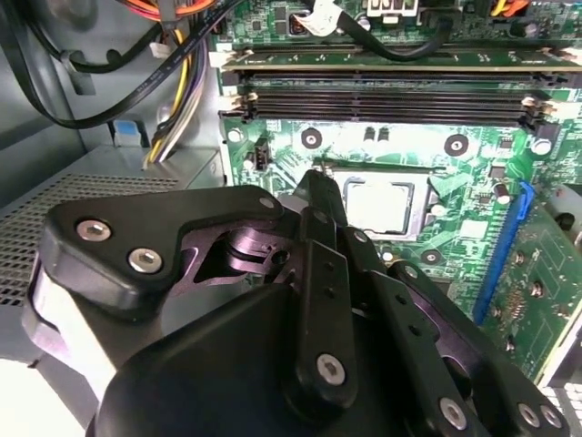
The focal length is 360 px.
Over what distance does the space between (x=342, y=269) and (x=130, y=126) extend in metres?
0.187

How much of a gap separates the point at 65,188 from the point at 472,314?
0.866 ft

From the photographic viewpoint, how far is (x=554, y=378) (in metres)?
0.163

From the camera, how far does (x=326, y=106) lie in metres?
0.181

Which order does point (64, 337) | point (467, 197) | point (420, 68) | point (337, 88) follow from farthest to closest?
point (467, 197) → point (337, 88) → point (420, 68) → point (64, 337)

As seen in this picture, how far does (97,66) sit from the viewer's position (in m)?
0.207

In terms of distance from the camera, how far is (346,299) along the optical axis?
0.084 m

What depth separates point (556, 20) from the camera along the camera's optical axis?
0.476 ft

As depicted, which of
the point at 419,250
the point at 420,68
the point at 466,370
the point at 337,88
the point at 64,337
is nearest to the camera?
the point at 64,337

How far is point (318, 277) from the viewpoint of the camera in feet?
0.289

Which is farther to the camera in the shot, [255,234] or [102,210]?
[255,234]

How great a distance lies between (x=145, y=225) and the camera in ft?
0.260

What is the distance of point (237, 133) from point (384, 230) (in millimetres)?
103

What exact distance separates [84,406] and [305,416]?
10.0 cm

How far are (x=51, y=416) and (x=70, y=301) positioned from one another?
8.5cm

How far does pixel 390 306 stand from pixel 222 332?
0.144 feet

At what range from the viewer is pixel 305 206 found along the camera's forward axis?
0.428ft

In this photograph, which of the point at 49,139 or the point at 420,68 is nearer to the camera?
the point at 420,68

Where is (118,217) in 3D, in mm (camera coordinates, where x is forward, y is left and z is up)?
(78, 37, 0)

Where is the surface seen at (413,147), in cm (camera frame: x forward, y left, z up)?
(18.8, -6.5, 3.6)

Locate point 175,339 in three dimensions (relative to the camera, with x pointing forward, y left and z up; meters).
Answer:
(0.064, 0.020, -0.022)

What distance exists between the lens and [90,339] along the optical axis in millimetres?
63
